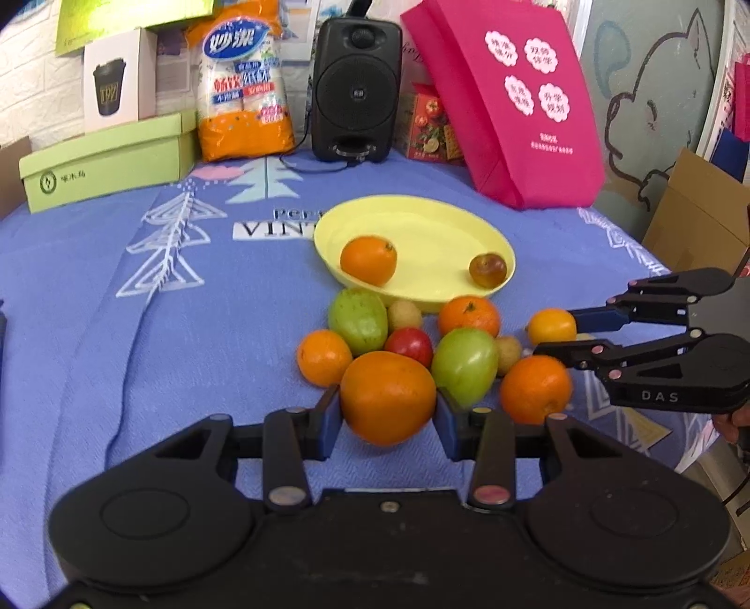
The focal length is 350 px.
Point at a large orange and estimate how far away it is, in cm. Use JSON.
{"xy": [386, 398], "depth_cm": 13.0}
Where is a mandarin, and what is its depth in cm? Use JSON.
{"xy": [368, 260], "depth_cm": 25.6}
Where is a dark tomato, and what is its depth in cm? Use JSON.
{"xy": [487, 269], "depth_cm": 27.9}
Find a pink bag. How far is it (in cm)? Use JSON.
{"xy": [515, 94], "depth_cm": 44.9}
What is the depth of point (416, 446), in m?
0.174
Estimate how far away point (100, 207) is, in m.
0.318
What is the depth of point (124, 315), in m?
0.201
